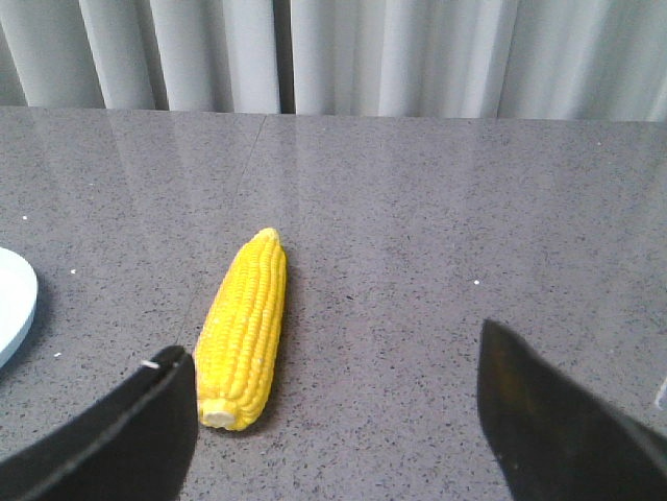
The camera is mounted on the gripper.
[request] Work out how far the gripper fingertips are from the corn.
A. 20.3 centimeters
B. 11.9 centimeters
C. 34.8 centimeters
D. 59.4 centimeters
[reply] A.
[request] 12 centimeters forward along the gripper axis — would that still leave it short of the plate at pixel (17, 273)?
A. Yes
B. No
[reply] A.
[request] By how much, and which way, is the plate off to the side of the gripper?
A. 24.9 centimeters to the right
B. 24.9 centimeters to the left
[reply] B.
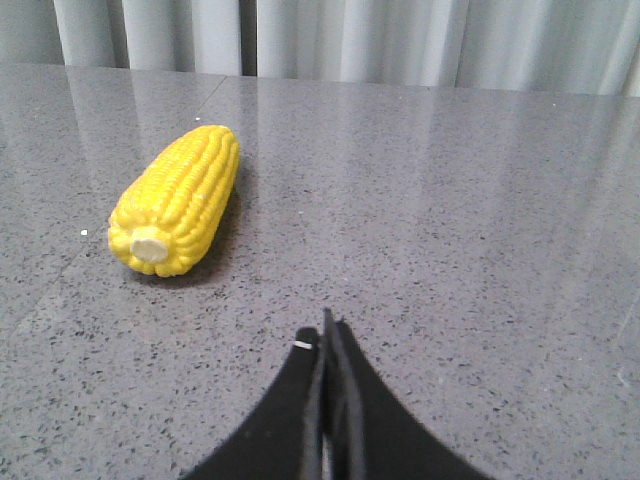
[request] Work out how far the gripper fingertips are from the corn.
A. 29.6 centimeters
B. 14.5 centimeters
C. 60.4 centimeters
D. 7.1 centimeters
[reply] B.
